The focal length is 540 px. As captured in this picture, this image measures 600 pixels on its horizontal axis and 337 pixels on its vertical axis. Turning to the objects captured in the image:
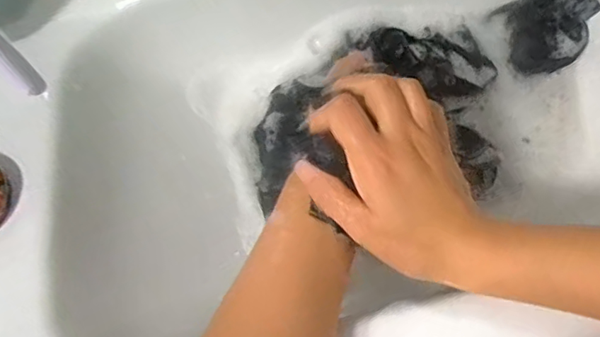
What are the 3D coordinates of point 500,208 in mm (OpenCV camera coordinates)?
(174, 35, 442)

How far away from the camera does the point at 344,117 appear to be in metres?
0.32

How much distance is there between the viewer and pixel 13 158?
0.45 meters

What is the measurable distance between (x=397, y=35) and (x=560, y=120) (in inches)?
7.00

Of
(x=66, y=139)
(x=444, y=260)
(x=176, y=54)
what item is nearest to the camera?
(x=444, y=260)

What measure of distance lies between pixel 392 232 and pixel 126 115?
28.5 centimetres

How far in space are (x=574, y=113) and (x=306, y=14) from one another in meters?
0.28

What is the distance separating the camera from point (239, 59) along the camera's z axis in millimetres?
539

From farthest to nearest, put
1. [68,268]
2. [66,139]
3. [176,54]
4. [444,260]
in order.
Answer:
[176,54]
[66,139]
[68,268]
[444,260]

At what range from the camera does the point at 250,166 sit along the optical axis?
19.80 inches

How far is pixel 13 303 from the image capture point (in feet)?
1.32

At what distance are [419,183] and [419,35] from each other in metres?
0.25

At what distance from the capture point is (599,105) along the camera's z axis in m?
0.46

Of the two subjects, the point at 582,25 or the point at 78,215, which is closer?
the point at 78,215

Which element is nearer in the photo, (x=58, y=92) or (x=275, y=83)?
(x=58, y=92)

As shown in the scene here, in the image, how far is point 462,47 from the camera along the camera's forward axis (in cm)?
50.3

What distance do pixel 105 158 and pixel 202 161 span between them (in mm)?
82

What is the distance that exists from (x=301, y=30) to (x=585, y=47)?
0.931 feet

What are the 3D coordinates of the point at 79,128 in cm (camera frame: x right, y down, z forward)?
(-16.6, -3.2, 46.6)

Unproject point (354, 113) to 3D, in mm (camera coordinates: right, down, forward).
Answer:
(33, -33, 317)

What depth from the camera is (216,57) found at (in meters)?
0.53

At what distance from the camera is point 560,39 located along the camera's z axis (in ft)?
1.61

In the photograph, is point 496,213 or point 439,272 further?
point 496,213
